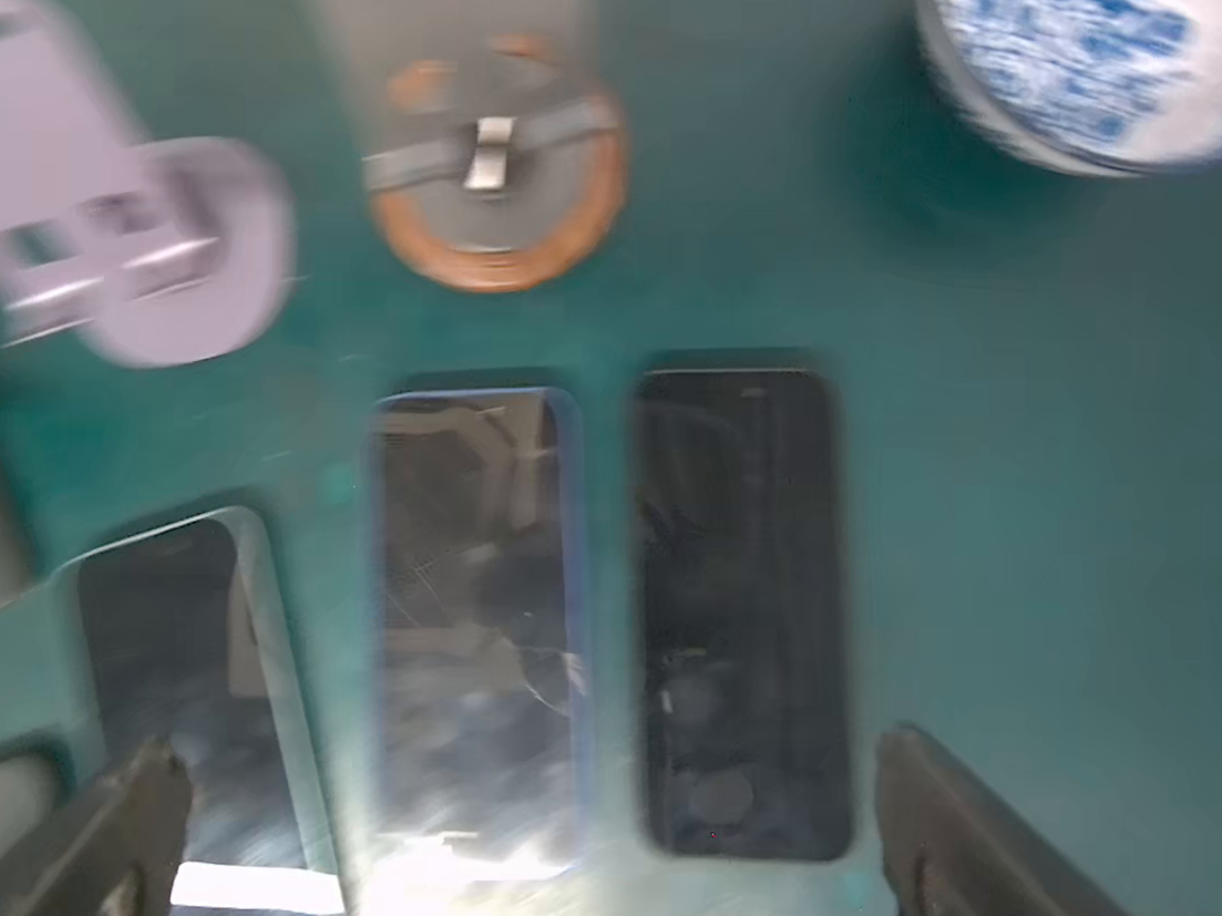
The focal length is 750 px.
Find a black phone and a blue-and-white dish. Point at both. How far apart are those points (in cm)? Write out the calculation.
Black phone: pixel (732, 432), depth ~ 26.5 cm
Blue-and-white dish: pixel (1139, 2), depth ~ 25.5 cm
Difference across the image ~ 19.4 cm
Depth difference = 26.5 - 25.5 = 1.0 cm
Total distance = sqrt(difference across the image**2 + depth difference**2) = sqrt(19.4**2 + 1.0**2) = 19.4 cm
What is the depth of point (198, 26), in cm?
30.8
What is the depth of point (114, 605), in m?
0.272
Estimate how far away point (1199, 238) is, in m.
0.263
